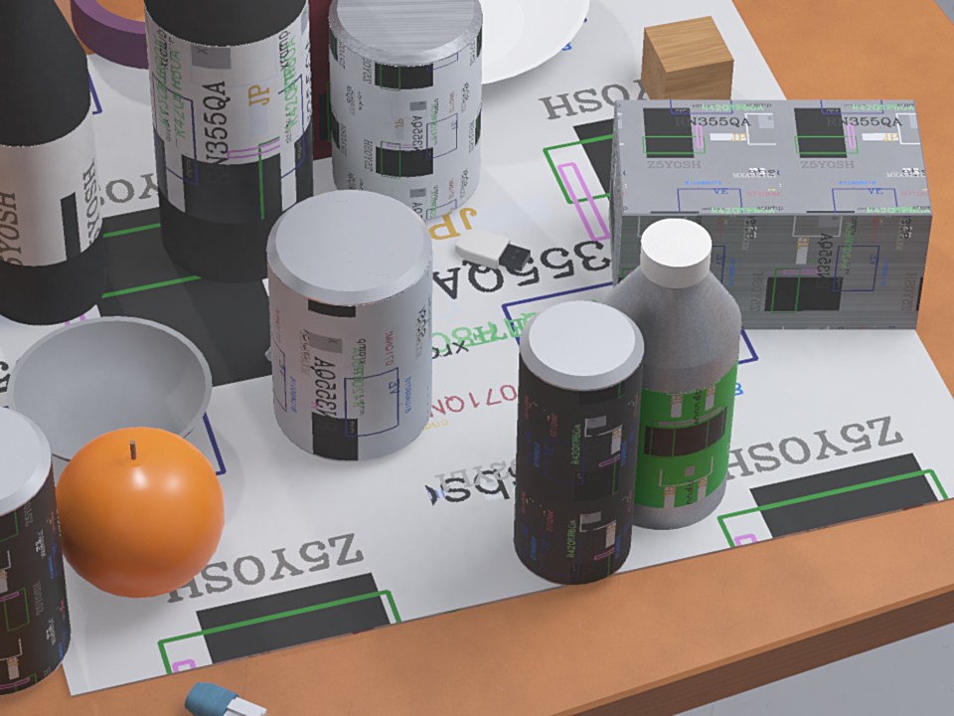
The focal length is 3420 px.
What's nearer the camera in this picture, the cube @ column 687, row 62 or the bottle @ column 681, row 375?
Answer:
Comparing the cube @ column 687, row 62 and the bottle @ column 681, row 375, the smaller distance from the camera belongs to the bottle.
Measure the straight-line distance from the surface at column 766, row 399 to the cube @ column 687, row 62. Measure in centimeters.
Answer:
Going straight from the surface at column 766, row 399 to the cube @ column 687, row 62 covers 21cm.
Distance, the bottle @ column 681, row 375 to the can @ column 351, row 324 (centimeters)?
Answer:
The real-world distance between the bottle @ column 681, row 375 and the can @ column 351, row 324 is approximately 15cm.
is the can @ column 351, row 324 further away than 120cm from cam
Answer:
Yes.
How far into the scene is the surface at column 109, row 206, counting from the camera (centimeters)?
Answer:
Along the camera's viewing axis, the surface at column 109, row 206 is 170cm out.
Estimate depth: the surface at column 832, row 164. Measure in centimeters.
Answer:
Relative to the camera, the surface at column 832, row 164 sits at a depth of 161cm.
